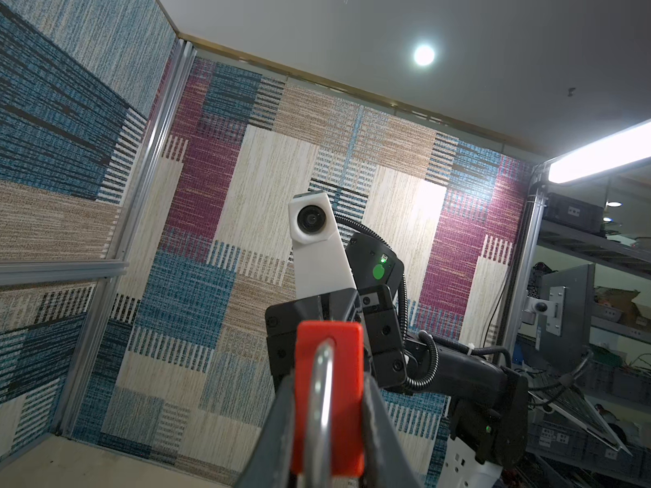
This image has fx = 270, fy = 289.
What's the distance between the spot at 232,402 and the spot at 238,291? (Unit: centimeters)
26 cm
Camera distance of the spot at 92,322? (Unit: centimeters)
70 cm
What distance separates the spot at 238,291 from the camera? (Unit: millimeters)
721 mm
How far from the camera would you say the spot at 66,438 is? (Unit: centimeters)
65 cm
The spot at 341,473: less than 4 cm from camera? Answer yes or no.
No
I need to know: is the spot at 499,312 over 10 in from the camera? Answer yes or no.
Yes
